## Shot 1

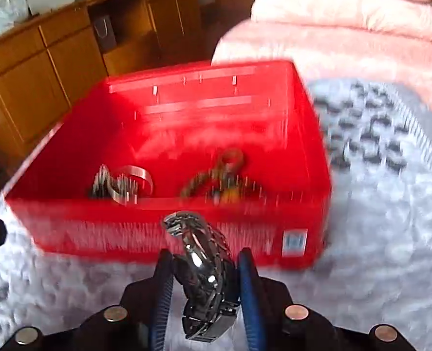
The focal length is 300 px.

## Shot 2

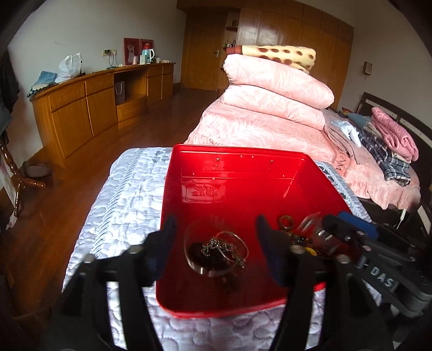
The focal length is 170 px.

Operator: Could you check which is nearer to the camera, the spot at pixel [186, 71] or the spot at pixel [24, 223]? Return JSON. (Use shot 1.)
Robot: {"value": "spot at pixel [24, 223]"}
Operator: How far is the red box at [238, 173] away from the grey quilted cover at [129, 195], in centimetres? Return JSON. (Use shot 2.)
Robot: {"value_cm": 19.3}
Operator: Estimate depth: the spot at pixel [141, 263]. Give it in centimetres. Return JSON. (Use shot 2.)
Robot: {"value_cm": 6.5}
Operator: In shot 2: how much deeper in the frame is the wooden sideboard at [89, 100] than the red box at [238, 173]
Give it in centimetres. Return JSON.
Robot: {"value_cm": 71.4}
